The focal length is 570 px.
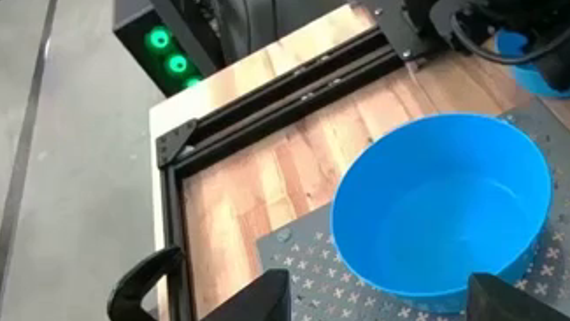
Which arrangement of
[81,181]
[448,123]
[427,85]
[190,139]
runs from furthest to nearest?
[81,181] → [190,139] → [427,85] → [448,123]

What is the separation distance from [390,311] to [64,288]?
1929 mm

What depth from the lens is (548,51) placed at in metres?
0.393

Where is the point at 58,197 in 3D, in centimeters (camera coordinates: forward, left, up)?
(242.0, 92.3, -15.6)

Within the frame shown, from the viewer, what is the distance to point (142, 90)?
8.774 ft

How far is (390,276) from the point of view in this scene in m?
0.308

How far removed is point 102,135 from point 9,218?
1.686 ft

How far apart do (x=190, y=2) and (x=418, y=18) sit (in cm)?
161.2

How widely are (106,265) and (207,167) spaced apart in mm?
1440

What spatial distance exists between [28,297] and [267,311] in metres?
2.252

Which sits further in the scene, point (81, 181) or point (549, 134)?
point (81, 181)

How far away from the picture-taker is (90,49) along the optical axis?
3.201 meters

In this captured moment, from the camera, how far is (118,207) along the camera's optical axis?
2184 mm

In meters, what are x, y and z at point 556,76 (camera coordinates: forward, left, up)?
(0.399, -0.197, 0.061)

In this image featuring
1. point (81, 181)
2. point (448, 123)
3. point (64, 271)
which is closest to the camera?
point (448, 123)

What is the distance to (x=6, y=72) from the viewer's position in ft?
11.501

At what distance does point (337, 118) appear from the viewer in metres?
0.669

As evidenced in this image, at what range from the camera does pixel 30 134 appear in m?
2.899

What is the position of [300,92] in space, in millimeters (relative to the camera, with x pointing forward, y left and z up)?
(707, -21, 83)

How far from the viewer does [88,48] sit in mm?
3229

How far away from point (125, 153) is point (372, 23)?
1.842 metres

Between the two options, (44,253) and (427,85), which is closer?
(427,85)

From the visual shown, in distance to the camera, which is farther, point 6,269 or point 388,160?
point 6,269
